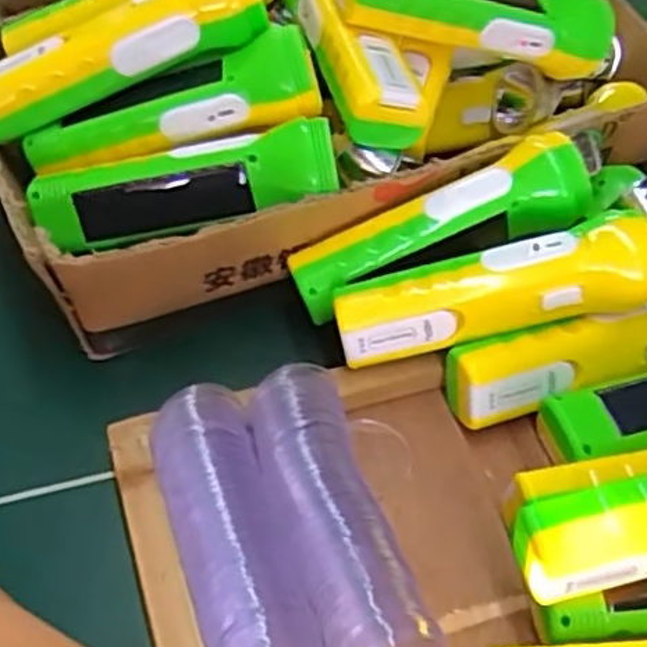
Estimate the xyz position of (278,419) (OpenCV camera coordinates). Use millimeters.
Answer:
(-21, 47, 395)

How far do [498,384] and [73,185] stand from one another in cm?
24.2

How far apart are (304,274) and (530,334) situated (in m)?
0.121

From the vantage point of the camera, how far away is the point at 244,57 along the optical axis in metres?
0.444

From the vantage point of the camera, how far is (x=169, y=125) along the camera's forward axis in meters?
0.443

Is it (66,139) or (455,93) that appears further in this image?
(455,93)

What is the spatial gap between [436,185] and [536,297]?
0.083 meters

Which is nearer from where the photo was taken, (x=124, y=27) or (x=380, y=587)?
(x=380, y=587)

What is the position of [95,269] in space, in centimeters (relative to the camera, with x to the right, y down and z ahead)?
(-10.7, -2.5, 38.4)

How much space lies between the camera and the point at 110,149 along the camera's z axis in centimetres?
44.6

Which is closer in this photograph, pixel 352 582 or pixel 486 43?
pixel 352 582

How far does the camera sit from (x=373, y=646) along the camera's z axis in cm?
32.8

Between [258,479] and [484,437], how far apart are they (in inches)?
5.15

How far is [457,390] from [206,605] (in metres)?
0.163

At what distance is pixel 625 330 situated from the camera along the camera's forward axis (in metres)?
0.431

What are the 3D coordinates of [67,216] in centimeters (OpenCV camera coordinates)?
(-13.5, -5.6, 43.3)

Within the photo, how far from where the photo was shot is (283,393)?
0.398 metres

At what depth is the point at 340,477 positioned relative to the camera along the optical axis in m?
0.368

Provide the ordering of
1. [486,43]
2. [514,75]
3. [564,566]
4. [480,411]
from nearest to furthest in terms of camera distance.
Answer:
[564,566], [480,411], [486,43], [514,75]

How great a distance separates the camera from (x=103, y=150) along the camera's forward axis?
0.446 metres

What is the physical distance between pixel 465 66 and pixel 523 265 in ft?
0.605

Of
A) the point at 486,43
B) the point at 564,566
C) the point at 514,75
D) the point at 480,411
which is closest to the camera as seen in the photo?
the point at 564,566

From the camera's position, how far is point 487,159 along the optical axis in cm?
44.4
